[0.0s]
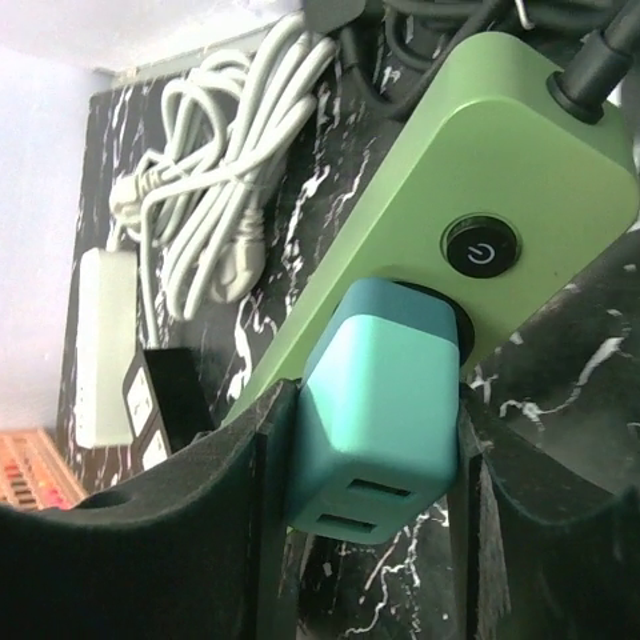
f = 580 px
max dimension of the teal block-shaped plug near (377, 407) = 5.7 cm
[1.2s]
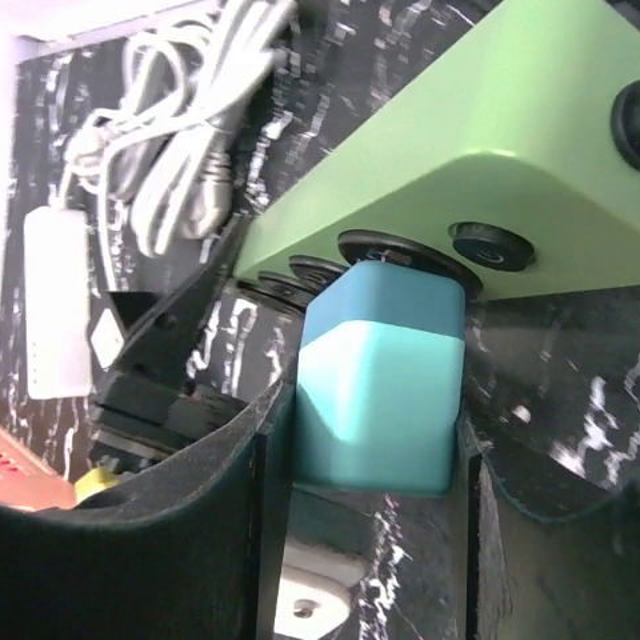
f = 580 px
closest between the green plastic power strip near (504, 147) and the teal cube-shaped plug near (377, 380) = the green plastic power strip
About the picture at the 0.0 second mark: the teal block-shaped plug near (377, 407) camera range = 11.1 cm
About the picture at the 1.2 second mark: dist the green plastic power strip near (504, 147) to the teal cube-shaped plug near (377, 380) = 5.5 cm
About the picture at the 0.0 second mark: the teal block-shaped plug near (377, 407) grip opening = 3.5 cm
